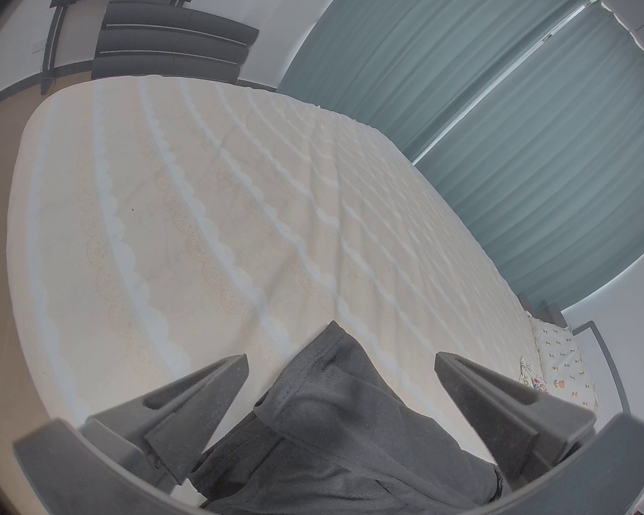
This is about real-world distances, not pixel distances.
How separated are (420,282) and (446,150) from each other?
1.37 m

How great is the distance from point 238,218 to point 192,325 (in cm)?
11.7

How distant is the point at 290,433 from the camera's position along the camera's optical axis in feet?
0.36

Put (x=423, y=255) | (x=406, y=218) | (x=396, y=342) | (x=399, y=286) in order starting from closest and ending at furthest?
(x=396, y=342)
(x=399, y=286)
(x=423, y=255)
(x=406, y=218)

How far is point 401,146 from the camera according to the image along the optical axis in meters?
1.37

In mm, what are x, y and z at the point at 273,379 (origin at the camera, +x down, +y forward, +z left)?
(92, 140, 38)

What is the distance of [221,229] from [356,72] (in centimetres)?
185.9

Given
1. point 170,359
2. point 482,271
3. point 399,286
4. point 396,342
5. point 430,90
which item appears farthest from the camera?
point 430,90

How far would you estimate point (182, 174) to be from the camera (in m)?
0.19

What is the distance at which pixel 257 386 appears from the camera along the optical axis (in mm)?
131

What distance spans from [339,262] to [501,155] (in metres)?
1.56

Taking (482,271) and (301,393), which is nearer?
(301,393)

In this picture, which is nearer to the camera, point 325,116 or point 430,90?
point 325,116

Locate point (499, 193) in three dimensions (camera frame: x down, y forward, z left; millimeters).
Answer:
(-459, 1088, -1241)

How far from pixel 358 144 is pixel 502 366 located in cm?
79.2

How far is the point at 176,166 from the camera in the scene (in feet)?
0.63

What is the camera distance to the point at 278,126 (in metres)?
0.39

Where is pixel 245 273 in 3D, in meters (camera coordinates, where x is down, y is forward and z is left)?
(0.014, 0.177, 0.068)

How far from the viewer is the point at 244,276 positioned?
0.17 m

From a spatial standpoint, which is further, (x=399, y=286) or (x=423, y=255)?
(x=423, y=255)

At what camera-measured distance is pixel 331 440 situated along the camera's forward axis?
4.52 inches

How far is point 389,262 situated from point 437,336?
0.14m

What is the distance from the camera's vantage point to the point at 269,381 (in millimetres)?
137
